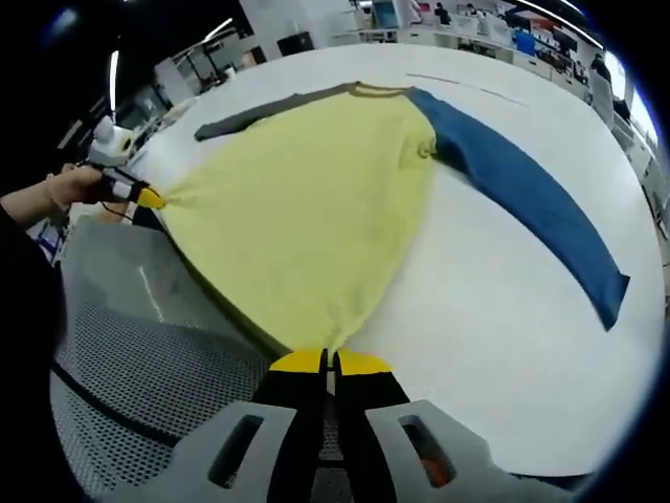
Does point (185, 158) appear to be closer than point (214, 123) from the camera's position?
Yes

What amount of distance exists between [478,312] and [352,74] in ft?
1.903

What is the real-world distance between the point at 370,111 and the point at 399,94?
0.084 meters

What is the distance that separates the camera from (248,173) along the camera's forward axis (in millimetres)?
274

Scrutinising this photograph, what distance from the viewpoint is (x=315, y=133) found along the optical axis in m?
0.284

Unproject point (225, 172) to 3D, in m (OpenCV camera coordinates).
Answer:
(-0.161, -0.122, 0.296)

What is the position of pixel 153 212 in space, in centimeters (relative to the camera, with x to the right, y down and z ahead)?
(-35.5, -8.1, 33.3)

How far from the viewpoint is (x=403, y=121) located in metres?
0.249

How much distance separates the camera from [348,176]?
8.65 inches

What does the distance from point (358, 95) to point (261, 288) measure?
14.48 inches

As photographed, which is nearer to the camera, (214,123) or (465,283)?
(465,283)

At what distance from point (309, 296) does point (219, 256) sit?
0.375 feet

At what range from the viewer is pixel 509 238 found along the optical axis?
0.145m

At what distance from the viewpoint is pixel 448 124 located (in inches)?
9.15

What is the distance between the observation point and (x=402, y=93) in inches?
11.83

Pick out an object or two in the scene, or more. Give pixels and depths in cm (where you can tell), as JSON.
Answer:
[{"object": "mesh chair", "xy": [147, 377]}, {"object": "garment", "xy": [314, 210], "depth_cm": 20.5}, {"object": "white table", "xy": [504, 314], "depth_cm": 11.9}]

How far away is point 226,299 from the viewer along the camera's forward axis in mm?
179

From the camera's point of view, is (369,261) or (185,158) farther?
(185,158)
